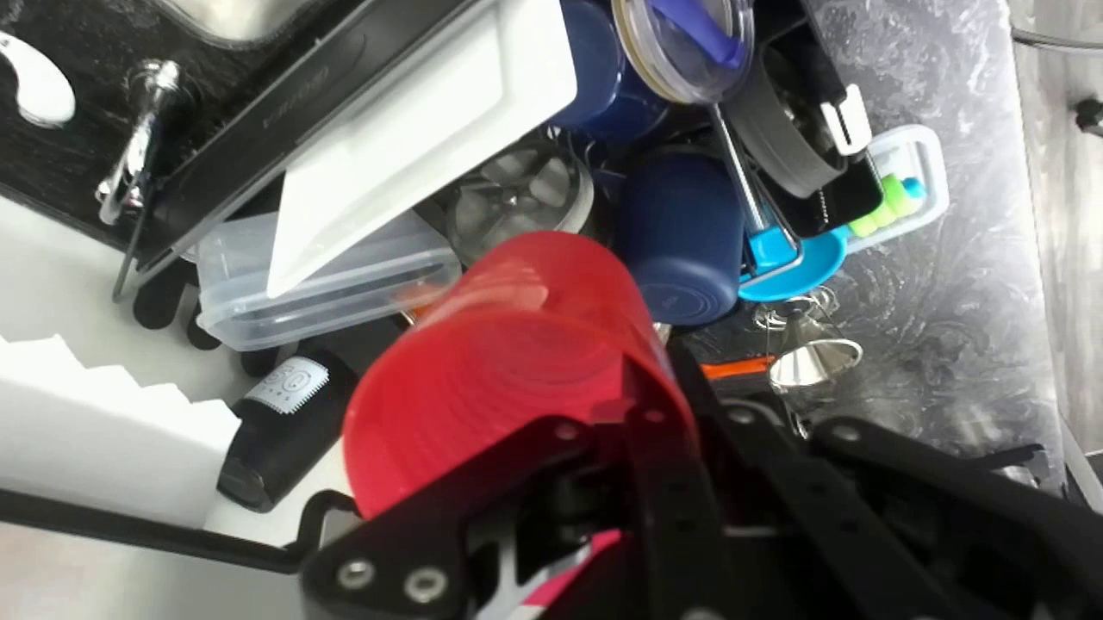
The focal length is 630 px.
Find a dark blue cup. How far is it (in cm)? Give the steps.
Pixel: (679, 213)
Edges: (670, 323), (688, 153)
Apparent size = √((688 - 670)² + (323 - 153)²) = 171 px
Real size ≈ 12.0 cm
Distance from the camera = focal length × real size / apparent size = 630 × 12.0 / 171 = 44.2 cm
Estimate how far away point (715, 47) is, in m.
0.296
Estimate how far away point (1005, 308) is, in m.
0.844
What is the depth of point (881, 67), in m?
0.516
